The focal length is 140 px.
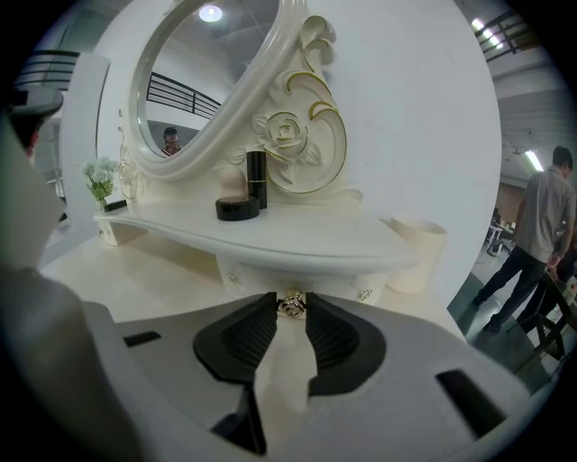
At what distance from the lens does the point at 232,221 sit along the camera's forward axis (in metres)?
0.138

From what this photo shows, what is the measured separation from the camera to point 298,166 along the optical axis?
0.619 feet

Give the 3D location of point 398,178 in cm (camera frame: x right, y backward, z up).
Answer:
(17.4, -17.7, 8.1)

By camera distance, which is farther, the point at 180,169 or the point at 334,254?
the point at 180,169

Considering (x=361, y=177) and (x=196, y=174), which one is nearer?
(x=361, y=177)

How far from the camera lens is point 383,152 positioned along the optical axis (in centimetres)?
16.7

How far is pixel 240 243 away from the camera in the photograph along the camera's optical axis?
0.096 metres

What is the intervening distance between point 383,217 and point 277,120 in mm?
223

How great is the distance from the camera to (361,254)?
0.271 feet

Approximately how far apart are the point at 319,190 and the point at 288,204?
53 millimetres

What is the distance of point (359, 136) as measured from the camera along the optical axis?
163 millimetres

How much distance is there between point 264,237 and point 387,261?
0.090 meters

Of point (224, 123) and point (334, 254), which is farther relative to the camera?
point (224, 123)

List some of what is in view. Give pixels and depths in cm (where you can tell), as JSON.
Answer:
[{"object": "bystander", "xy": [533, 235]}, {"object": "raised back shelf", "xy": [270, 243], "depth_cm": 9.6}]

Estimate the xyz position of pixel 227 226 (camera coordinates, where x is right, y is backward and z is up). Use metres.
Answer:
(-0.061, -0.126, 0.002)

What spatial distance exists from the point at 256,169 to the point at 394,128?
219 mm

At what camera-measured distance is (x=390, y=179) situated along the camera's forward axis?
17.9 centimetres

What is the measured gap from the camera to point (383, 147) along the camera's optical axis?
16.4 cm
